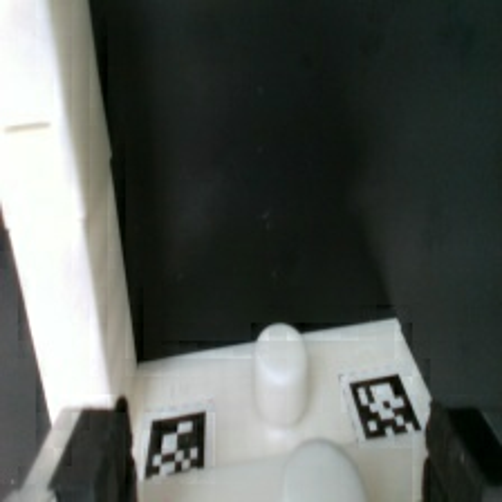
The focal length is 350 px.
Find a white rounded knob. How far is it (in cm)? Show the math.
Pixel: (281, 364)
Opposite edges: (254, 376), (305, 372)
Size in the image = √((305 - 254)² + (376 - 372)²) = 51 px
Physical size ≈ 1.9 cm
Distance = focal length × physical size / size in the image = 350 × 1.9 / 51 = 13.0 cm
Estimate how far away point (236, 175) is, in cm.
13.3
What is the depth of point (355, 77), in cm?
12.9
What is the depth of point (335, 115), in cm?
13.2
